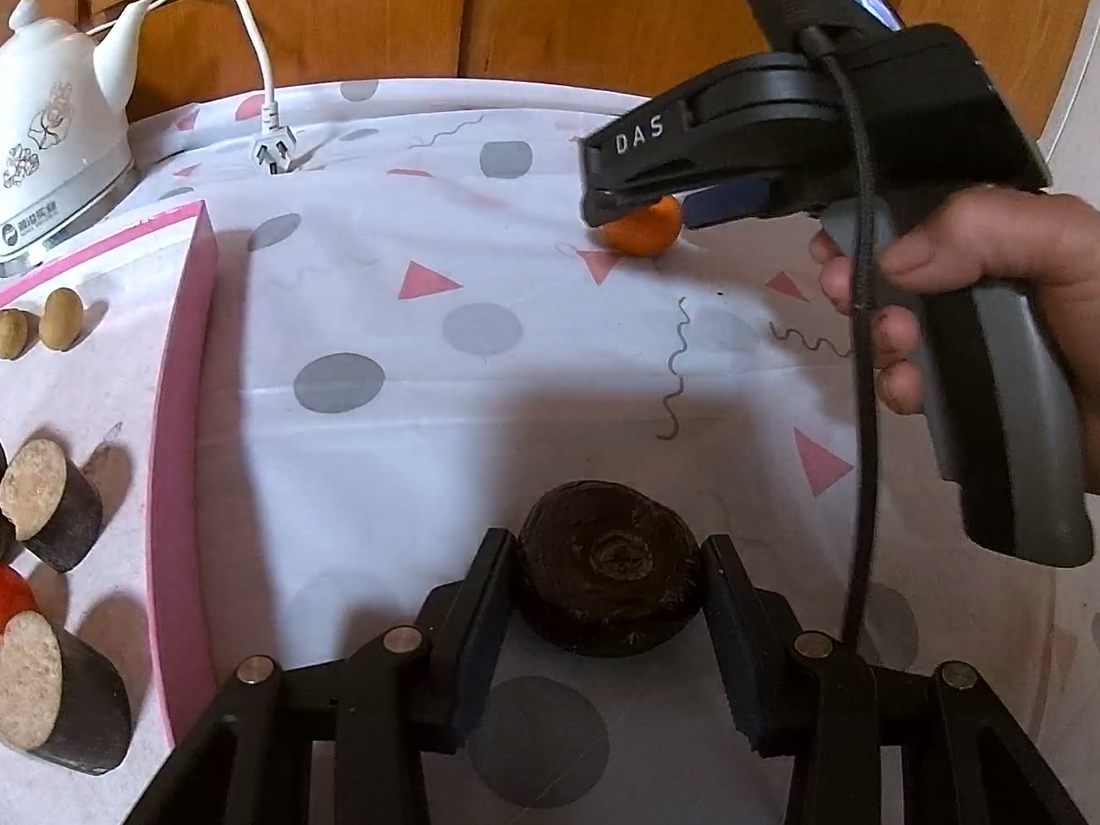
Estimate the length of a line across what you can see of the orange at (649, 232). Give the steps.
Physical span ≈ 4.1 cm
Edges: (607, 251), (683, 218)
Span in pixels = sqrt((683 - 607)^2 + (251 - 218)^2) = 83 px
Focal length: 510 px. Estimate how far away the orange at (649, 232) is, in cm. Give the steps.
Distance from the camera = focal length * physical span / span in pixels = 510 * 4.1 / 83 = 25.2 cm
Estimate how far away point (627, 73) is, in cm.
37.2
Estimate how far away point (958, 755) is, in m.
0.044
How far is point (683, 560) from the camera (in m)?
0.108
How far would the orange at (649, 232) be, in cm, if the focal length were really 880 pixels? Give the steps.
Distance from the camera = focal length * physical span / span in pixels = 880 * 4.1 / 83 = 43.5 cm
